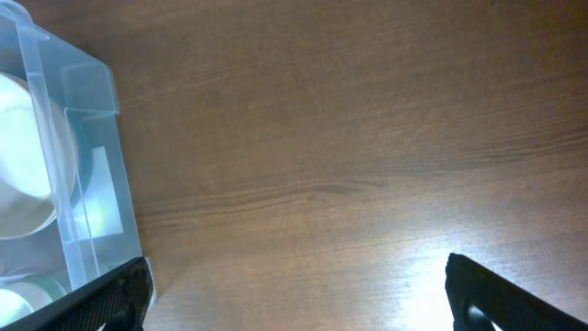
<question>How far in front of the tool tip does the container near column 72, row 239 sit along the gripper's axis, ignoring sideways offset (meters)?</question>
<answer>0.16</answer>
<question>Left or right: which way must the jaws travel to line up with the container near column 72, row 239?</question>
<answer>left</answer>
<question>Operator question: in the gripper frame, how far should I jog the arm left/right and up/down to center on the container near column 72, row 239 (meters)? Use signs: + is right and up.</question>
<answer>[-0.21, -0.11]</answer>
